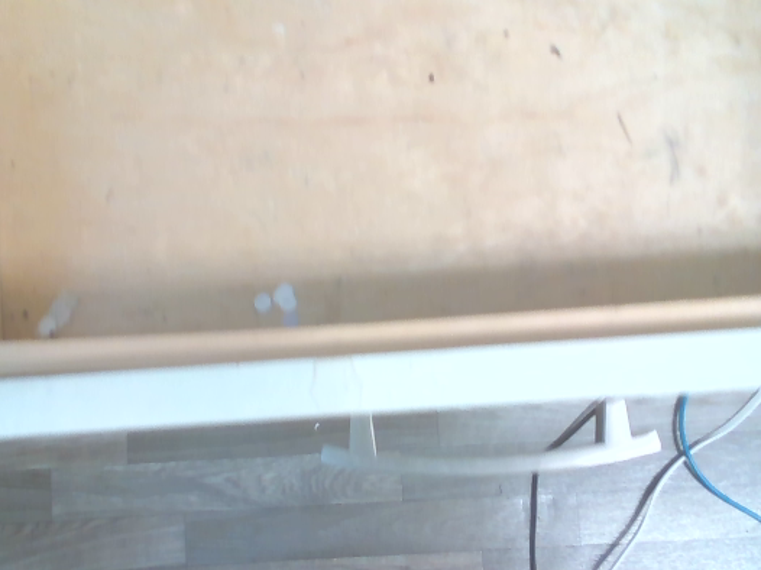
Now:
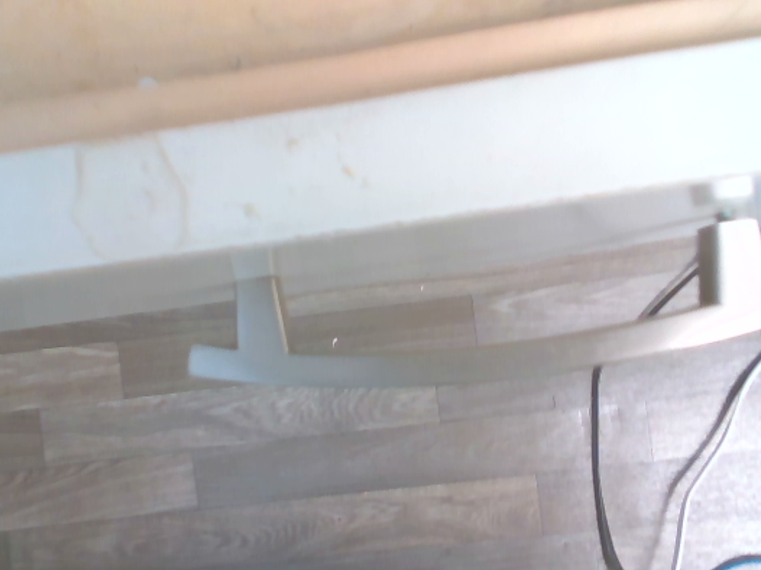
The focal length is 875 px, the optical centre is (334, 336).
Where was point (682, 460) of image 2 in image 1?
[604, 546]
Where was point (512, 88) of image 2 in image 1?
[511, 356]
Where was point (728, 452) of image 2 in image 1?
[642, 541]
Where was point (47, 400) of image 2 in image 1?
[58, 460]
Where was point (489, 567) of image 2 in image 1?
out of view
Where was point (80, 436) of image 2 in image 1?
[85, 494]
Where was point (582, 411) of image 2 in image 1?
[523, 499]
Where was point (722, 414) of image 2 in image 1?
[639, 508]
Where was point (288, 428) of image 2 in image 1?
[271, 498]
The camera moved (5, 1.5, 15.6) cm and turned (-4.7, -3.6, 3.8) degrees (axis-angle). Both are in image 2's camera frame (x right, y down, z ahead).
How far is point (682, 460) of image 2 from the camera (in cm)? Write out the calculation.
Same point in image 1: (604, 546)
Lens distortion: small
Corrected for the turn = (604, 546) rotated by (4.7, 3.6, -3.8) degrees = (672, 455)
Shift in x = 672 - 682 = -10 px
Pixels from centre = 672 - 334 = 338 px
Depth = (focal length · move right - pixels from centre · move ahead) / shift = (875 · 5 - 338 · 15.6) / (-10) = (4375 - 5272.8) / (-10) = -897.8 / (-10) = 89.8 cm
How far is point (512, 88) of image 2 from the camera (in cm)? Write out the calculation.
Same point in image 1: (511, 356)
Lens distortion: small
Corrected for the turn = (511, 356) rotated by (4.7, 3.6, -3.8) degrees = (568, 270)
Shift in y = 270 - 88 = 182 px
Pixels from centre = 270 - 336 = -66 px
Depth = (focal length · move down - pixels from centre · move ahead) / shift = (875 · 1.5 - (-66) · 15.6) / 182 = (1312.5 - (-1029.6)) / 182 = 2342.1 / 182 = 12.9 cm
